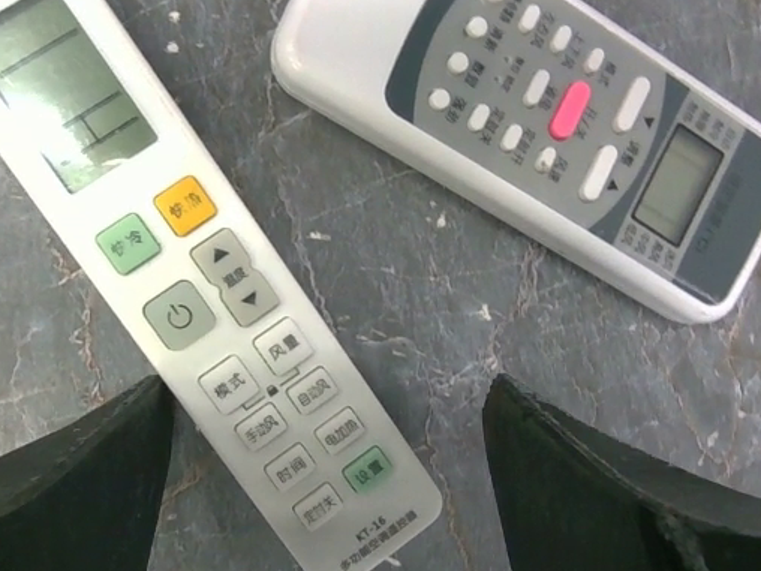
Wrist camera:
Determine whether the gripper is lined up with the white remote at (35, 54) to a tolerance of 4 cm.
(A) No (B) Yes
A
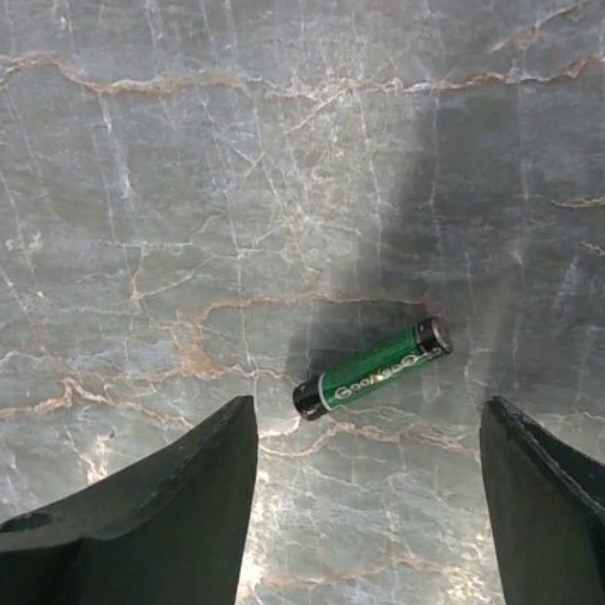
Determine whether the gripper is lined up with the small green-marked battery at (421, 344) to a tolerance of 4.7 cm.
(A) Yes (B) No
A
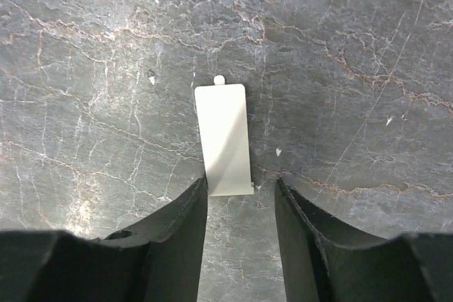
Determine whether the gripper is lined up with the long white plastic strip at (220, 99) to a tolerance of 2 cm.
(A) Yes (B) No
B
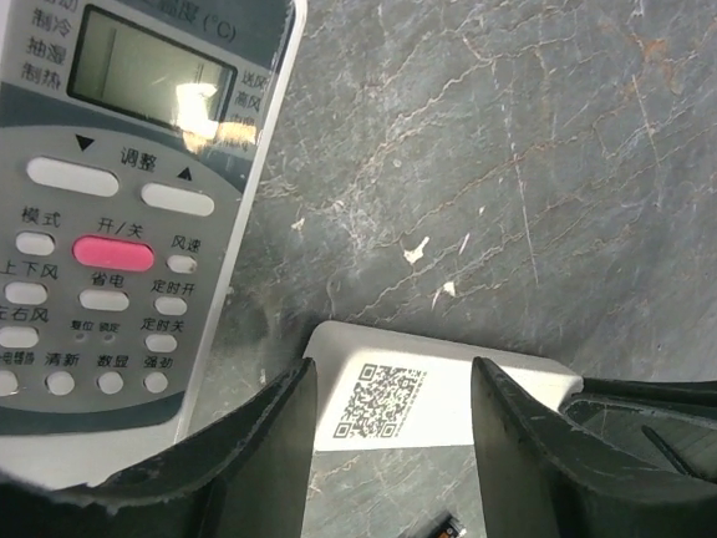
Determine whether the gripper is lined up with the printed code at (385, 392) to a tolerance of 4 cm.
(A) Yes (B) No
A
